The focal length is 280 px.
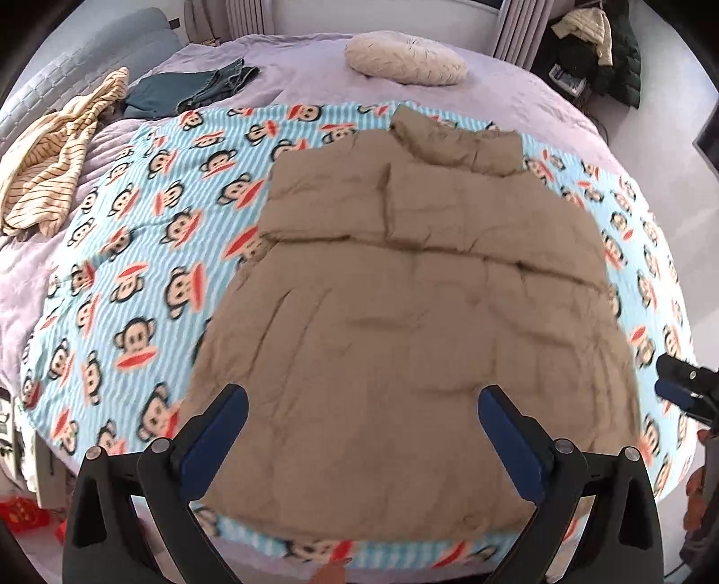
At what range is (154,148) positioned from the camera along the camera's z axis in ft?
1.31

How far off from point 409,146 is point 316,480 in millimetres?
455

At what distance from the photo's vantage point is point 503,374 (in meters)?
0.24

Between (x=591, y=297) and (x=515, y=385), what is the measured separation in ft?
0.67

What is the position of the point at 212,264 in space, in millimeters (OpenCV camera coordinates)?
(-195, -56, 322)

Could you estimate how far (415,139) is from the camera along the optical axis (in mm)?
369

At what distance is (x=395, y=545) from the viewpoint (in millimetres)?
182

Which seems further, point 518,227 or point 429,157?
point 429,157

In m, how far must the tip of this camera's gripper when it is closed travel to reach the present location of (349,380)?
0.11

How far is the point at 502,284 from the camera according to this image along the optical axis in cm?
29.7

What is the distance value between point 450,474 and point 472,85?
950 mm

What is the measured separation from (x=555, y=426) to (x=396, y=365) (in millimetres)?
185

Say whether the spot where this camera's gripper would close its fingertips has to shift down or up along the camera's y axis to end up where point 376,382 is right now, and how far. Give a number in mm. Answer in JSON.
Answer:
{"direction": "down", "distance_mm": 31}

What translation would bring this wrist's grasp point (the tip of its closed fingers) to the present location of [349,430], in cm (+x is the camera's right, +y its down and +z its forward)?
(-1.0, 6.9, 8.8)

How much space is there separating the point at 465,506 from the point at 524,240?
317mm

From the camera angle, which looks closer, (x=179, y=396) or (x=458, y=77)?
(x=179, y=396)

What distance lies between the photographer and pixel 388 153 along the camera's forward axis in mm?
373

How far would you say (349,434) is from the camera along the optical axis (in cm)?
21.8

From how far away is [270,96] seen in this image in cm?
52.0

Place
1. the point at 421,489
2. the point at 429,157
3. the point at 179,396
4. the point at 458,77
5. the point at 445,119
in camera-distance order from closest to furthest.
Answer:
the point at 421,489, the point at 179,396, the point at 429,157, the point at 445,119, the point at 458,77

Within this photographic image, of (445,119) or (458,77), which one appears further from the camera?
(458,77)

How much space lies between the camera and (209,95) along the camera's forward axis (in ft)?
1.72

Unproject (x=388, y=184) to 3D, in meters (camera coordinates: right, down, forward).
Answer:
(0.036, -0.165, 0.346)

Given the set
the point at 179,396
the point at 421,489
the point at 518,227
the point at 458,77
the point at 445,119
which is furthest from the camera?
the point at 458,77

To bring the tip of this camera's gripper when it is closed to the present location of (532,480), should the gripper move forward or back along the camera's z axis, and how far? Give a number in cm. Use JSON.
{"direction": "back", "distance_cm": 7.3}

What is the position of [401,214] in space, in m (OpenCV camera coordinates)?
(0.049, -0.114, 0.323)

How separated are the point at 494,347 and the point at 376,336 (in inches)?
4.69
